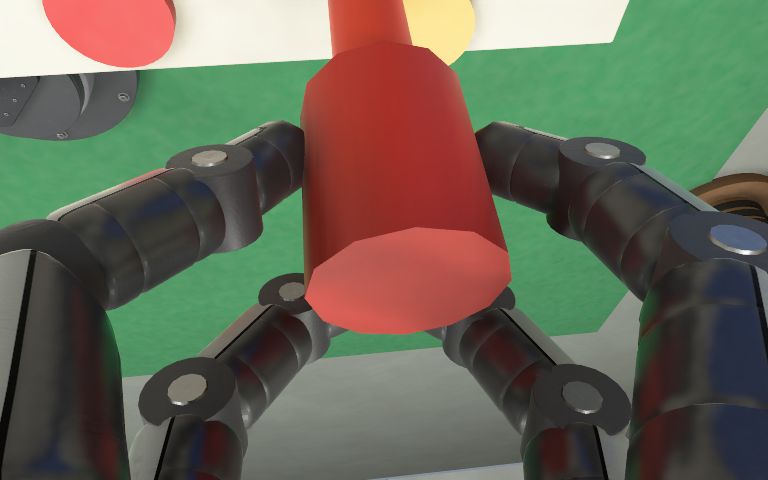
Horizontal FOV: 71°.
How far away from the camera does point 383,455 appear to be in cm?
452.4

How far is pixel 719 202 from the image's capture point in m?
1.908

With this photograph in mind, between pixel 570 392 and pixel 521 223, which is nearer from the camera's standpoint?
pixel 570 392

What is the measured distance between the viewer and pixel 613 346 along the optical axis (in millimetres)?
3061

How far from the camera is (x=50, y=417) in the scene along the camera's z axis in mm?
51

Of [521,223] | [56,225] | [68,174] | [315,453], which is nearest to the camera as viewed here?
[56,225]

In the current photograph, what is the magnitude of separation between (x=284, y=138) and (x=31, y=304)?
6.3 cm

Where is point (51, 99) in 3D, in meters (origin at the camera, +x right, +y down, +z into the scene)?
(-0.710, -0.300, 1.160)

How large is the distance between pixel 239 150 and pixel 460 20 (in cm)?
23.1

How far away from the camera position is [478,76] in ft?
4.589

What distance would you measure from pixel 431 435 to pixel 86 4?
4.263 meters

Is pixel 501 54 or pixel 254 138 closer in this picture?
pixel 254 138

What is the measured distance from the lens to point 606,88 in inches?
58.20

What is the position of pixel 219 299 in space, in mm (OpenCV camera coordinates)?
(-657, 238, 2171)

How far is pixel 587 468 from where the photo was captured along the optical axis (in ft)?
0.284

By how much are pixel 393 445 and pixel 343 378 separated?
1.565 metres

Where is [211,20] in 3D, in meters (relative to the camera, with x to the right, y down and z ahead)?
(-0.092, -0.117, 0.291)

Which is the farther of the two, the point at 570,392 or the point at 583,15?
the point at 583,15

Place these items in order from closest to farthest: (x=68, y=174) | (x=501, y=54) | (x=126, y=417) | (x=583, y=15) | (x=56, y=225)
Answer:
(x=56, y=225) → (x=583, y=15) → (x=501, y=54) → (x=68, y=174) → (x=126, y=417)

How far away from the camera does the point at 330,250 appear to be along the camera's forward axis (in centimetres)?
9.3

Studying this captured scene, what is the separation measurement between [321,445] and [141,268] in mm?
4299

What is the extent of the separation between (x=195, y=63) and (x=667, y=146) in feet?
5.645

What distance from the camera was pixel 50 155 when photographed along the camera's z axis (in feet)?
4.798
